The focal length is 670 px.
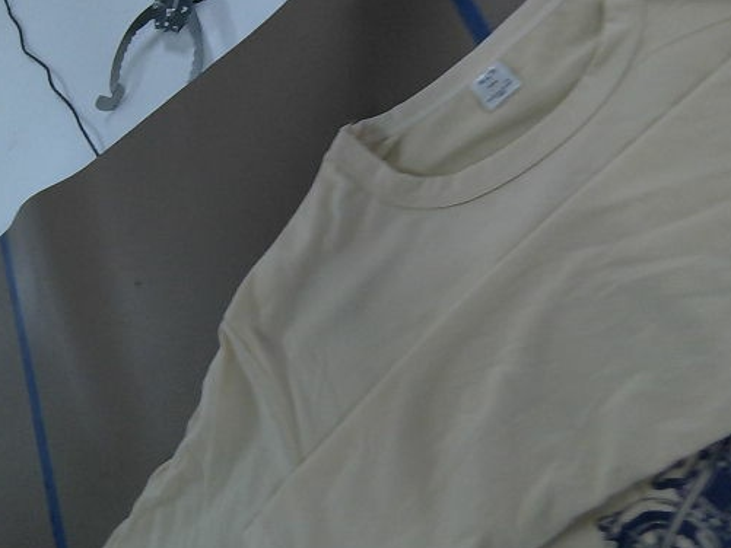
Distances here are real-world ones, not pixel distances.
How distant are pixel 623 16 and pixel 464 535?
0.885 feet

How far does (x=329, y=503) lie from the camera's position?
1.205 ft

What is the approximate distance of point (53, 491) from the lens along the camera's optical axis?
46.6 cm

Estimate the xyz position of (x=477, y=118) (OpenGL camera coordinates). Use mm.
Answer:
(61, 85, -369)

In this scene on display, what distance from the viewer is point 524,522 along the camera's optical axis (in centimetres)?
32.1

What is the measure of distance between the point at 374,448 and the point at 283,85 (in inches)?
9.30

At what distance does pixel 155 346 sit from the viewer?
447mm

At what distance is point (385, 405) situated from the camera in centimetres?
36.4

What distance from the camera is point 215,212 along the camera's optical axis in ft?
1.459

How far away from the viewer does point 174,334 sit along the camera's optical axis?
1.450 feet

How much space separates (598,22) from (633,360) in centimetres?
17.3

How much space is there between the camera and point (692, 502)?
0.292 meters

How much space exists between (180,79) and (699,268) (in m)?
0.492

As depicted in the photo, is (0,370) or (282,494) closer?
(282,494)

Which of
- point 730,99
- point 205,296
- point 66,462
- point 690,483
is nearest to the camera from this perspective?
point 690,483

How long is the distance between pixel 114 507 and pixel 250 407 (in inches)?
5.03

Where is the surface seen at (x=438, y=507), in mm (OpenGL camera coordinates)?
(36, -116, -340)

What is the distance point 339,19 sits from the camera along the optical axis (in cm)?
42.5

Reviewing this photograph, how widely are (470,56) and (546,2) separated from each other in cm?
4.8

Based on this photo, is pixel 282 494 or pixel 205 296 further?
pixel 205 296

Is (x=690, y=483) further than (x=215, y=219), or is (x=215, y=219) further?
(x=215, y=219)

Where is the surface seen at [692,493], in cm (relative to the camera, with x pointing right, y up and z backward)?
(13.7, -9.2, -29.2)

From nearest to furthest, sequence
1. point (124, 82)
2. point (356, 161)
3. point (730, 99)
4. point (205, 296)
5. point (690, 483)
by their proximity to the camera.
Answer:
point (690, 483), point (730, 99), point (356, 161), point (205, 296), point (124, 82)
